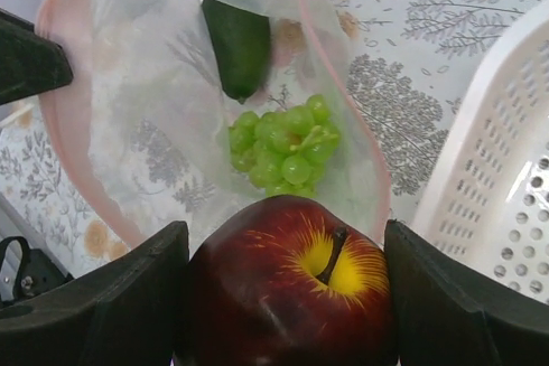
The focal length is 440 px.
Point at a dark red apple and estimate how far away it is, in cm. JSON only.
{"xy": [287, 322], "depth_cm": 10.4}
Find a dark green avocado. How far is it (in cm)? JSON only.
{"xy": [239, 43], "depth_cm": 34.6}
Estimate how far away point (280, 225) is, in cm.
12.4
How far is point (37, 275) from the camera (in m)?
0.500
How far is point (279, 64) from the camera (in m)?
0.378
